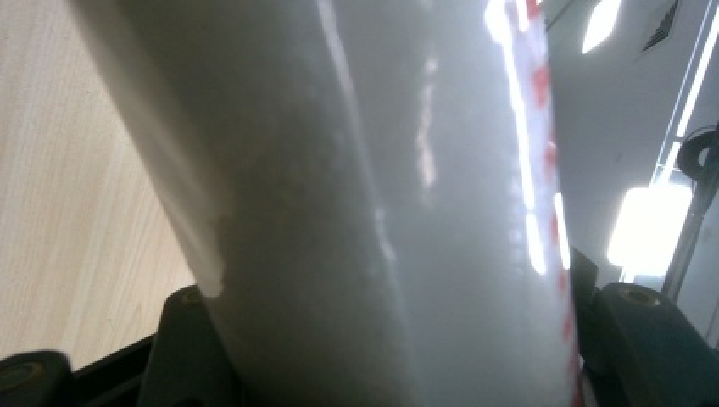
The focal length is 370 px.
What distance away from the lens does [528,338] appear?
61 millimetres

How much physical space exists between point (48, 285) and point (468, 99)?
23.9cm

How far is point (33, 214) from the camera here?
0.176m

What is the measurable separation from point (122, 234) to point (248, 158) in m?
0.243

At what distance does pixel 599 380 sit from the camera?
0.067m

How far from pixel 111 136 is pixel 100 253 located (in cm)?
7.4

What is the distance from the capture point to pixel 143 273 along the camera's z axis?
0.277 m

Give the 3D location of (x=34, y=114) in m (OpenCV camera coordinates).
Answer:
(-0.145, -0.040, 0.163)

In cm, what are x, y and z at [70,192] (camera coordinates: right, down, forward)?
(-15.2, -0.6, 19.3)

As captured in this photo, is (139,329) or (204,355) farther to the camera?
(139,329)

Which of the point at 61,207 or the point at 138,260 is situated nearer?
the point at 61,207

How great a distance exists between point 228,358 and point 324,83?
0.050 meters

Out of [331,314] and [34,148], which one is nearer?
[331,314]

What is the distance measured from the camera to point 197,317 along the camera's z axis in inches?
2.82

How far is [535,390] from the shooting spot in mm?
63

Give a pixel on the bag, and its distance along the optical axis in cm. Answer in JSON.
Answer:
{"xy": [365, 204], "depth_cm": 5.0}

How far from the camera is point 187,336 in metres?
0.067

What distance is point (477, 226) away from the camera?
2.18 inches
